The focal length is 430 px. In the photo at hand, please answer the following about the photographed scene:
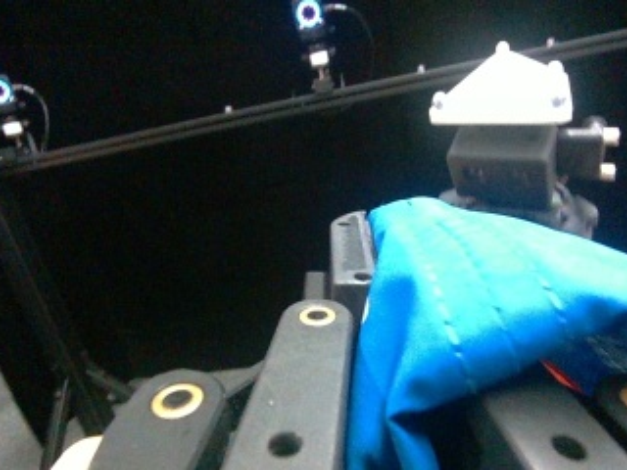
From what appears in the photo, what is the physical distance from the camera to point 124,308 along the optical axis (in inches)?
62.03

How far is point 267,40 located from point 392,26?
35.5 cm

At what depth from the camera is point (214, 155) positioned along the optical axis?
1.325 meters

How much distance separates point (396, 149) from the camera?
1244 mm

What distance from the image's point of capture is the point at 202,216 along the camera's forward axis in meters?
1.409

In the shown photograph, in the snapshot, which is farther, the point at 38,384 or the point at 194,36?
the point at 38,384

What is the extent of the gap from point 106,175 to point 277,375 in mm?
1505

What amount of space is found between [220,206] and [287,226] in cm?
22.5

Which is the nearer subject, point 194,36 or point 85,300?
point 194,36

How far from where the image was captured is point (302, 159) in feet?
4.250

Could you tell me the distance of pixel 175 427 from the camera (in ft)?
0.187

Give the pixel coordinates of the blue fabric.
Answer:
(520, 302)

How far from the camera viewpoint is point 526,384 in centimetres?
6.1

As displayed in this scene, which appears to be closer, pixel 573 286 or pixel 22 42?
pixel 573 286

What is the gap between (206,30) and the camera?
1.239 metres

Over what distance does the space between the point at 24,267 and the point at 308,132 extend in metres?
0.920

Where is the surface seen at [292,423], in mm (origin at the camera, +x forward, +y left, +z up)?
(55, 3, -24)

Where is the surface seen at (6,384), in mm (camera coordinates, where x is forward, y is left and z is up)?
(1310, 928, -455)
